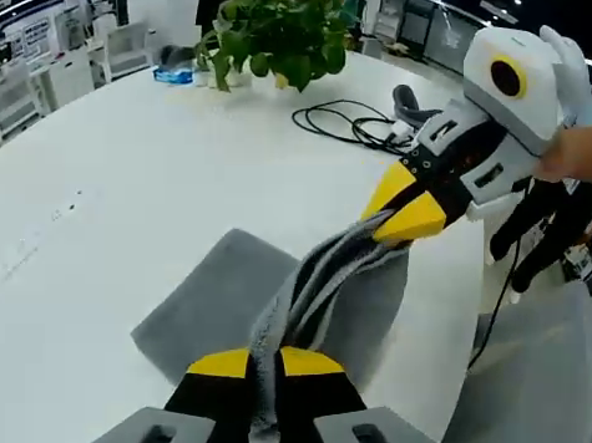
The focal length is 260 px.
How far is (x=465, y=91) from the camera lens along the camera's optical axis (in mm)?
155

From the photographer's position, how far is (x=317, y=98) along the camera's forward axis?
26.82 inches

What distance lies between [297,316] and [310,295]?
1.4 cm

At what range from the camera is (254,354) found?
108 mm

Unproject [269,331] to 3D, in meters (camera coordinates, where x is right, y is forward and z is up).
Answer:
(-0.012, 0.116, -0.051)

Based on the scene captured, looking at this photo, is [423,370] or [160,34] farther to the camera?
[160,34]

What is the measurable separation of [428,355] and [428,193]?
207 mm

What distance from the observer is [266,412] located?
91mm

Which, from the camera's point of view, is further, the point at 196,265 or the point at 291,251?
the point at 291,251

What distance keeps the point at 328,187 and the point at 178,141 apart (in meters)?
0.295

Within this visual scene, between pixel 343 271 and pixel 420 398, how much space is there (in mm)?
202

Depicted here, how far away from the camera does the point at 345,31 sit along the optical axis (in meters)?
0.519

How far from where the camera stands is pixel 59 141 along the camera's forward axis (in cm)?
43.5

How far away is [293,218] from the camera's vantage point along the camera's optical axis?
0.361 m

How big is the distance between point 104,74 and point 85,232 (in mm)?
2469

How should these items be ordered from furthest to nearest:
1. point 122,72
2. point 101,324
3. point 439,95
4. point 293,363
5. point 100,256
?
point 122,72
point 439,95
point 100,256
point 101,324
point 293,363

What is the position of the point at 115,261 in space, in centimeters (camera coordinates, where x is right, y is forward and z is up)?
(-22.2, 26.9, -4.9)

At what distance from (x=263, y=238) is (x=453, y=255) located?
292 millimetres

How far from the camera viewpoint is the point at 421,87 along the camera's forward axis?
3.560 feet

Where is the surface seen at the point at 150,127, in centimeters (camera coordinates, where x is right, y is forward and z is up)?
(-31.2, 48.6, 20.8)

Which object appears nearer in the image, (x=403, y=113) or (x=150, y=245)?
(x=150, y=245)

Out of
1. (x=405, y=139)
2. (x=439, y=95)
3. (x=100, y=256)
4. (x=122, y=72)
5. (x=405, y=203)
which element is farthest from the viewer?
(x=122, y=72)

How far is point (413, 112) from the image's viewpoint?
607 mm
